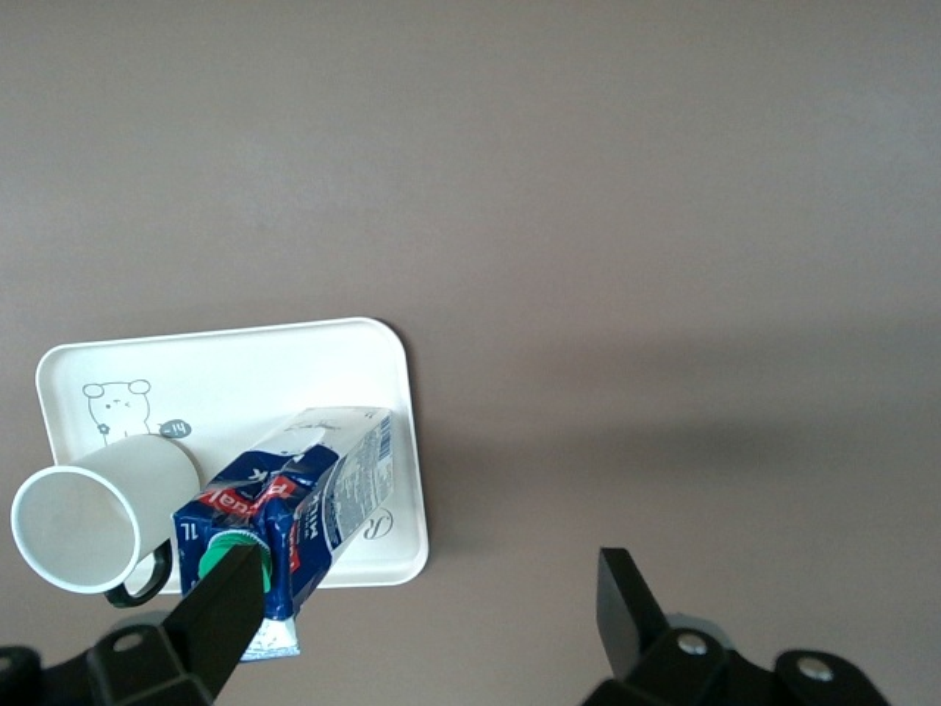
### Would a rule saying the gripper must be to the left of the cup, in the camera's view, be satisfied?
no

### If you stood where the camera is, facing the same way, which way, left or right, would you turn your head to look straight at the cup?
left

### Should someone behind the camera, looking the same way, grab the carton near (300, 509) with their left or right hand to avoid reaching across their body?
left

